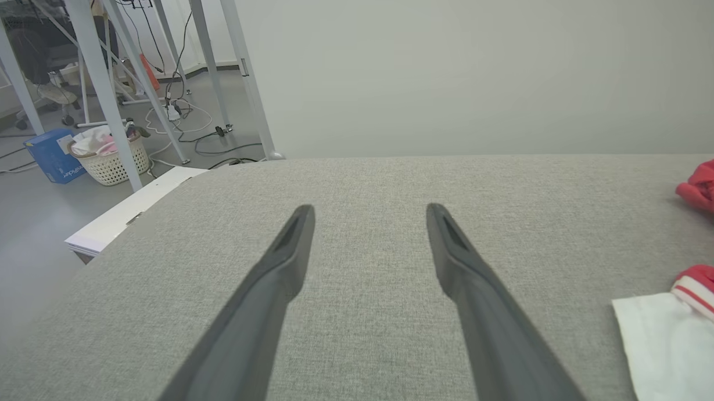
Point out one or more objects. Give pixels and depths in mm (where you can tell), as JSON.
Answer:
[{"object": "blue box", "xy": [51, 161], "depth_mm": 1126}, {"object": "garment", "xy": [673, 343]}, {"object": "woven basket", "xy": [109, 161], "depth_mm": 1062}]

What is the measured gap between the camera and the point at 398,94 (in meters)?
0.55

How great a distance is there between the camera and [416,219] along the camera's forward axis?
0.26 meters

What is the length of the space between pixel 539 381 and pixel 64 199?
161.3 cm

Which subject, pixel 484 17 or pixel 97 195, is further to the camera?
pixel 97 195

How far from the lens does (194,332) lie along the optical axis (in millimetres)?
196

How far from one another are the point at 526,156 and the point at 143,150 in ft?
4.60

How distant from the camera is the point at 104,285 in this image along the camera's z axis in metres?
0.25

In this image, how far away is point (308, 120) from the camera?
61.9cm

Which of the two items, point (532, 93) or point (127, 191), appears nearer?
point (532, 93)

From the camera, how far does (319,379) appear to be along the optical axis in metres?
0.16

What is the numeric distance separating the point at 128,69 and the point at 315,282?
8.700 feet

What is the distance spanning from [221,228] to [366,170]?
0.582 feet

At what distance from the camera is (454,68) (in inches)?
19.81

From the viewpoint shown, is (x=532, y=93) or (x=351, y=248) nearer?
(x=351, y=248)

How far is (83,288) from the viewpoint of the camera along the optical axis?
24.9cm

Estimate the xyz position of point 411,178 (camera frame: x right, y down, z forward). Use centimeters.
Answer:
(6.2, -2.6, 32.5)

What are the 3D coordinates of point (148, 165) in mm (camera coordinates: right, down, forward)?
(-912, -155, 1219)
